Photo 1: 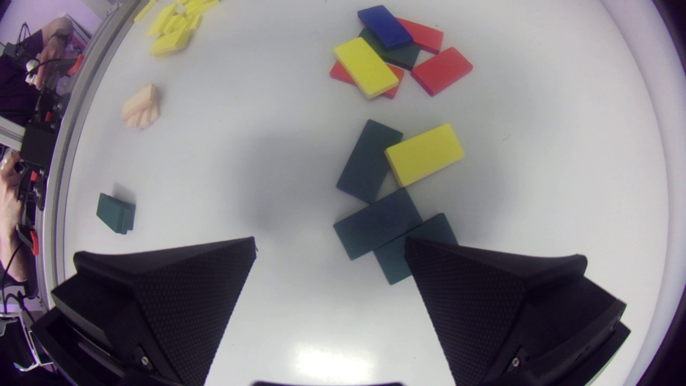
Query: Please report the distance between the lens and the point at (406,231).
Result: 4.7 inches or so.
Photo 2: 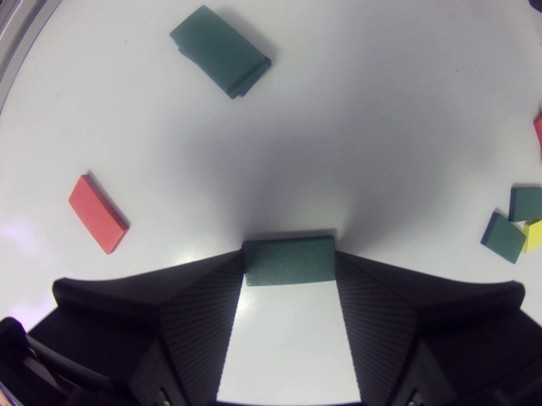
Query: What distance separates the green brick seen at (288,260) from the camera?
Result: I'd say 5.5 inches.
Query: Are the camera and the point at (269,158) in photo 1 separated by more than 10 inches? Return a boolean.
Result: false
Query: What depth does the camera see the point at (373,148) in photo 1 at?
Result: It's roughly 5.1 inches from the lens.
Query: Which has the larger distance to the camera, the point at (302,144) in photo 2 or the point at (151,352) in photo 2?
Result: Probably the point at (302,144) in photo 2.
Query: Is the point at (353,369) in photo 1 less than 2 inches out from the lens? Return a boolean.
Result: false
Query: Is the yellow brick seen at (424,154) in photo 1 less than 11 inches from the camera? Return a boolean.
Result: true
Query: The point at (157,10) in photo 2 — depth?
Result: Estimated at 4.1 inches.
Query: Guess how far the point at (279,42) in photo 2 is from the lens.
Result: Close to 4.1 inches.
